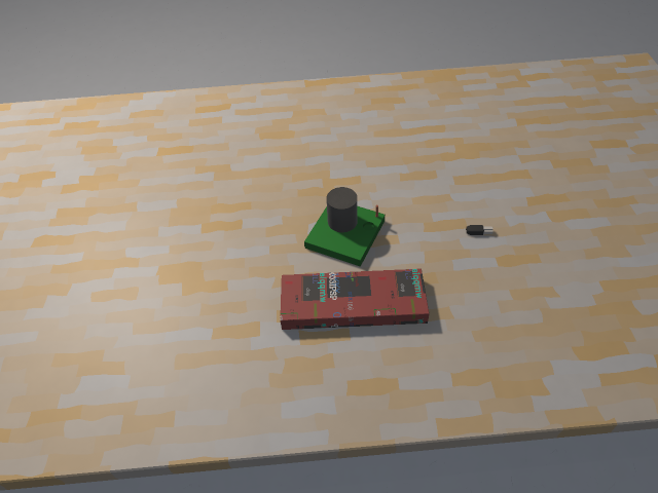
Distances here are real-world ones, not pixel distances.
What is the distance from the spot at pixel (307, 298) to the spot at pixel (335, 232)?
5.6 inches.

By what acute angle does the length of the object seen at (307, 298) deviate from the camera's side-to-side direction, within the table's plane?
2 deg.

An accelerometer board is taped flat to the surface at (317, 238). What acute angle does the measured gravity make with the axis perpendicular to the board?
1 deg.

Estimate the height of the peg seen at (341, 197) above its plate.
2.2 inches.

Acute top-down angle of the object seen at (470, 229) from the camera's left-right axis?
2 deg.

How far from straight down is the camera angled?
40 deg.

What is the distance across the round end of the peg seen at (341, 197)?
1.9 inches.

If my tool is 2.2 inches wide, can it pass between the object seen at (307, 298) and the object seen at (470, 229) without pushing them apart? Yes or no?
Yes.

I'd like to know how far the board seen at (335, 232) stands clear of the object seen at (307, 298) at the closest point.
1.1 inches.

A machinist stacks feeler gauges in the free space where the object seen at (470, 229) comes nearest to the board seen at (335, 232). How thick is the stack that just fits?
5.3 inches.

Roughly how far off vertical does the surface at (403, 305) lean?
90 deg.

